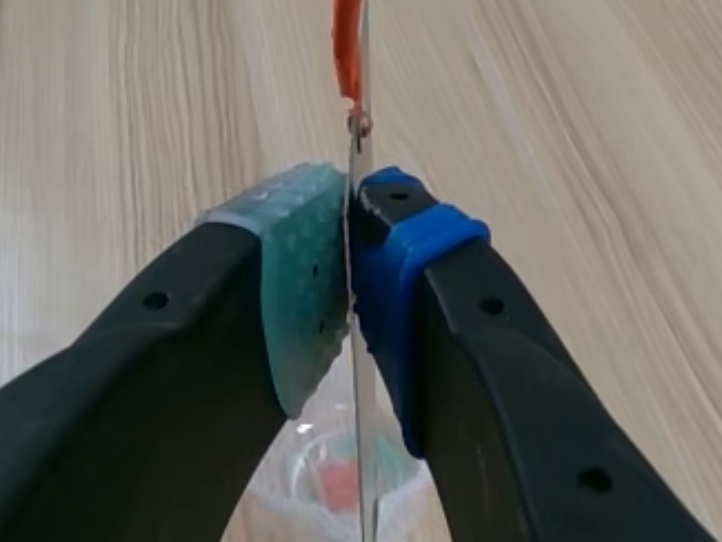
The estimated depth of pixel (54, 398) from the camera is 7.6 centimetres.
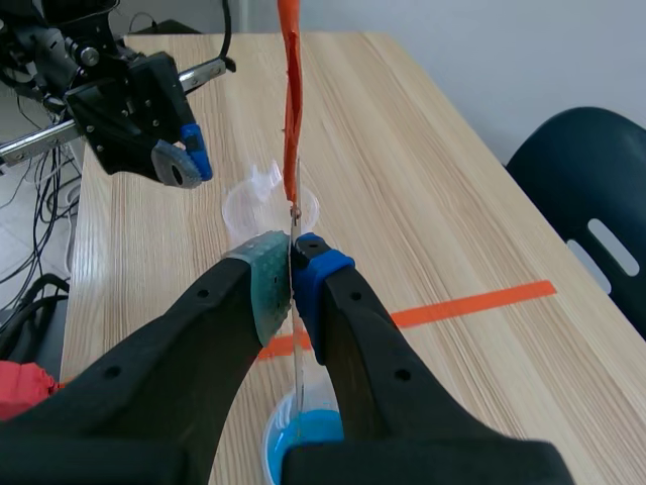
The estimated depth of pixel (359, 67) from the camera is 77.4 centimetres.
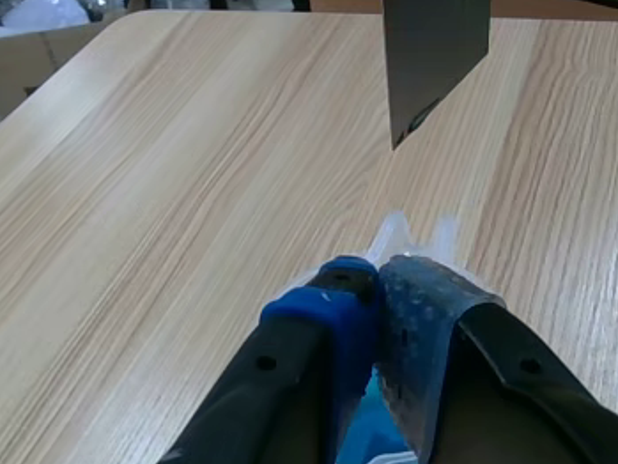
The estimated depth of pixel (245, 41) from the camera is 64.3 centimetres.
